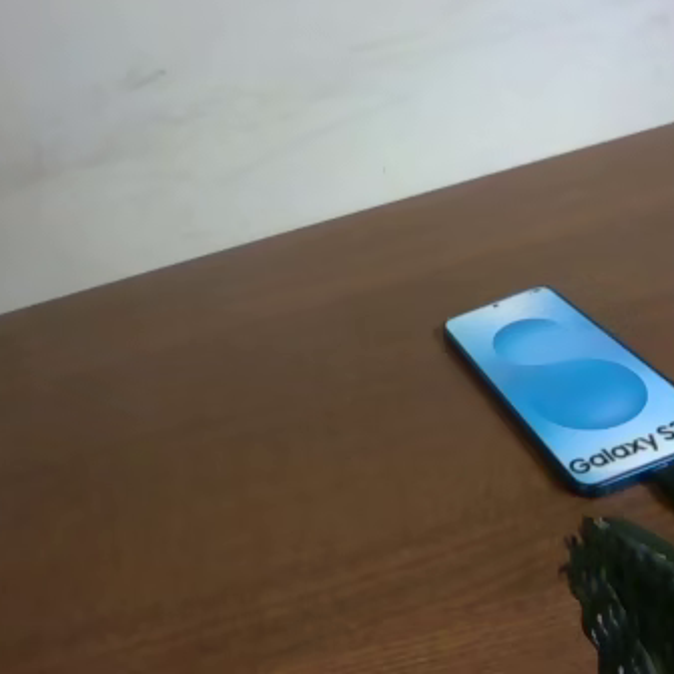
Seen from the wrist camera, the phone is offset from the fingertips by 157 millimeters right.
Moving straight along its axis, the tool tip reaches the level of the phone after 186 millimeters.
